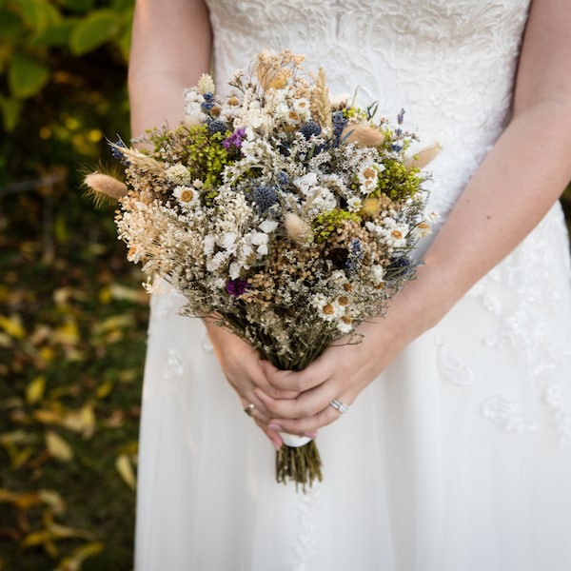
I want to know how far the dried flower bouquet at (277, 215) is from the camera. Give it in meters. 0.869
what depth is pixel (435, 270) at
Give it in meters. 1.037
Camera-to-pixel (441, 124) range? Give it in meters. 1.130
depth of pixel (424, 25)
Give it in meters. 1.077
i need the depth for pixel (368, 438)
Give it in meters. 1.140
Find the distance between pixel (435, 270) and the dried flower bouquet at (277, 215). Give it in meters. 0.241
